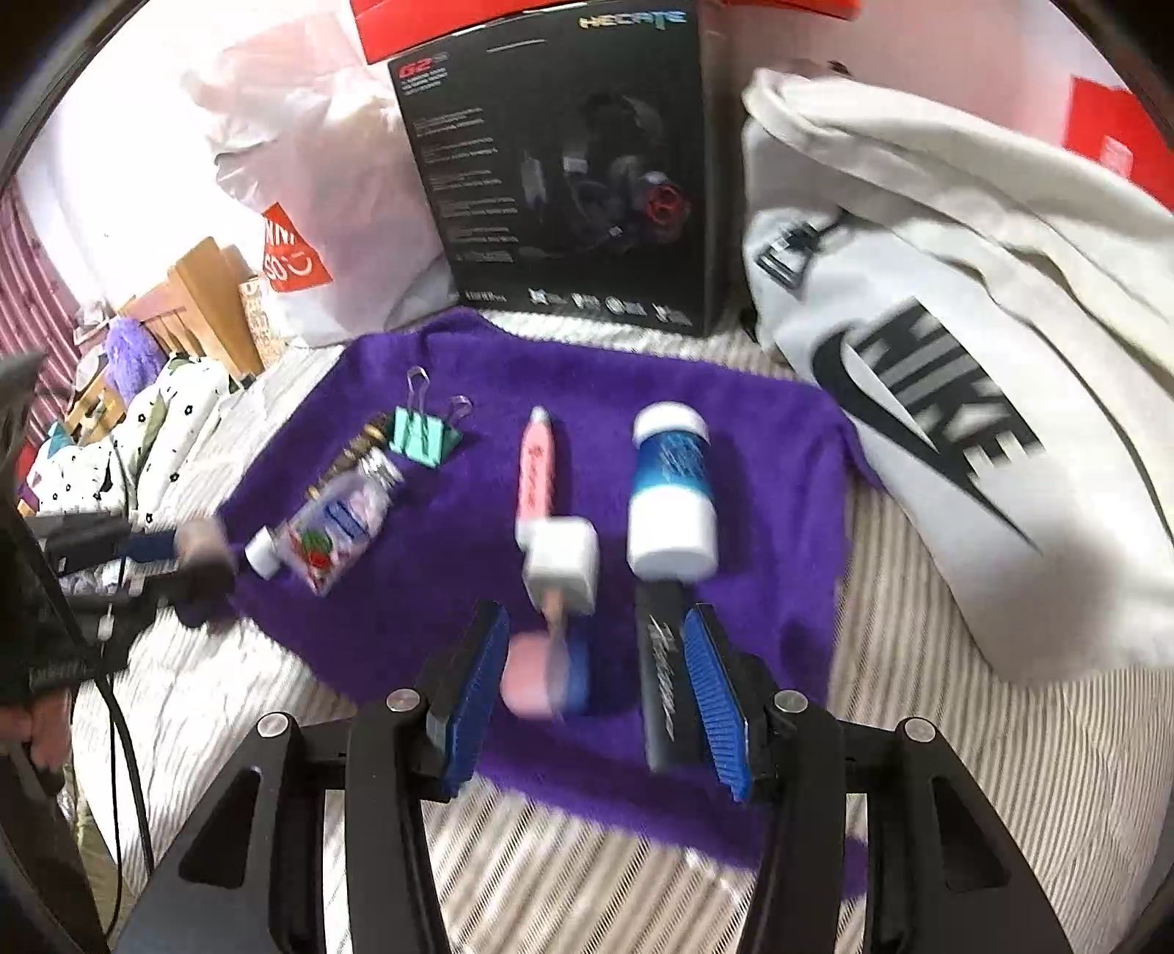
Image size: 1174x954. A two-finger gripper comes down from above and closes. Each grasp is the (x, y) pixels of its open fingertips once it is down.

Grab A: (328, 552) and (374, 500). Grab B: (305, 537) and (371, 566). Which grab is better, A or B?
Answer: B

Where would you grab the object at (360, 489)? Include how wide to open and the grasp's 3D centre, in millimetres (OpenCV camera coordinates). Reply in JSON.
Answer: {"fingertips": [[299, 583], [406, 470]], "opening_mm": 90, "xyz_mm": [-135, 16, 223]}

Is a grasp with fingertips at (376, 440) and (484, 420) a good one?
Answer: No

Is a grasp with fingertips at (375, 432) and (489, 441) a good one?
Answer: Yes

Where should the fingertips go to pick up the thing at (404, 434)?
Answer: [[387, 427], [467, 454]]

